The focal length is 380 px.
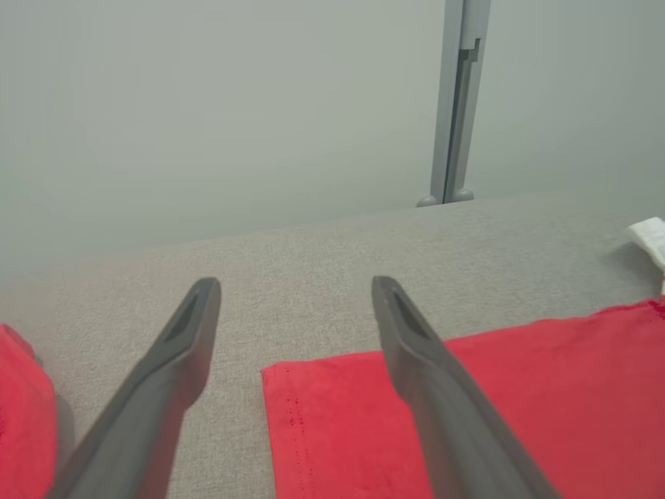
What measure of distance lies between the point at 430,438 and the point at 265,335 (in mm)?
200

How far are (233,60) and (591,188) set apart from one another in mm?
495

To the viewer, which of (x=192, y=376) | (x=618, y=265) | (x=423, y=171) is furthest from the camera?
(x=423, y=171)

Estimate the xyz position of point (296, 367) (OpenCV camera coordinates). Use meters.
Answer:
(-0.022, 0.072, 0.228)

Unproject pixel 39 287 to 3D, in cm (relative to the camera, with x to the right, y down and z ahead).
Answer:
(-29.1, 3.8, 35.1)

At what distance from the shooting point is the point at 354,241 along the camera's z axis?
1.214 feet

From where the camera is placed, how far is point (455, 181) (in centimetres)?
75.1

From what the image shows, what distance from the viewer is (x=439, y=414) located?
0.221 feet

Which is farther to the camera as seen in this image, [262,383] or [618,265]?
[618,265]

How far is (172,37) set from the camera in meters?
0.52

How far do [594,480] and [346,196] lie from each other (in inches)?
22.80

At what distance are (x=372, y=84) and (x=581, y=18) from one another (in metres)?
0.35

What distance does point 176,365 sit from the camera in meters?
0.07

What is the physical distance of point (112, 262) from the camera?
0.38m

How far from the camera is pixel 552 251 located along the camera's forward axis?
32.4 cm

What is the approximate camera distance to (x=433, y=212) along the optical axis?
16.57 inches

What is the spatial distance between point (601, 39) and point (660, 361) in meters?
0.65

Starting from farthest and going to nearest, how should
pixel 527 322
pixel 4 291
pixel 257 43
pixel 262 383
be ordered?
1. pixel 257 43
2. pixel 4 291
3. pixel 527 322
4. pixel 262 383

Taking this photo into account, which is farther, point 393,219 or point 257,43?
point 257,43

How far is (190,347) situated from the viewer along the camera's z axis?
7.6cm

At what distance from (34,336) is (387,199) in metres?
0.58

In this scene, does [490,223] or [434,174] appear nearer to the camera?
[490,223]

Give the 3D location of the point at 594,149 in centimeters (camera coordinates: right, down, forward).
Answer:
(50.2, -19.2, 76.2)
